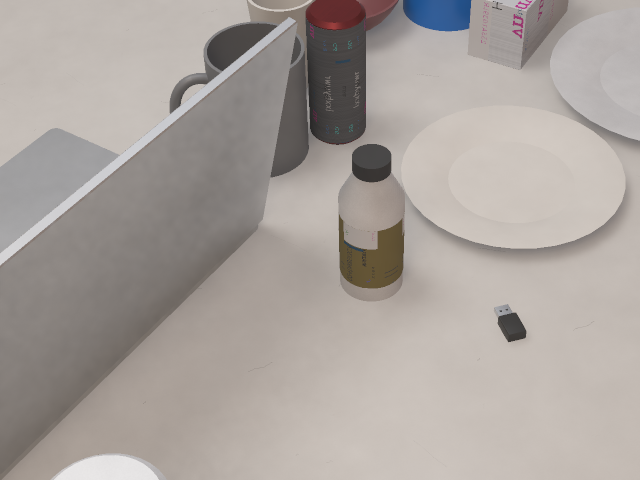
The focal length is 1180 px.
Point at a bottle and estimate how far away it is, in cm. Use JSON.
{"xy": [371, 226], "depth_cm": 90.0}
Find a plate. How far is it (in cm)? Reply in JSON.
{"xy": [513, 177], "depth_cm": 105.9}
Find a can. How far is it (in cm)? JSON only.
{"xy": [336, 69], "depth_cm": 104.3}
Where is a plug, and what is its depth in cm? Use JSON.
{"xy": [510, 323], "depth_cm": 92.3}
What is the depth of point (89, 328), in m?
0.83
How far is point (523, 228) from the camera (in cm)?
100.2
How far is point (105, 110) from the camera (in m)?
1.16
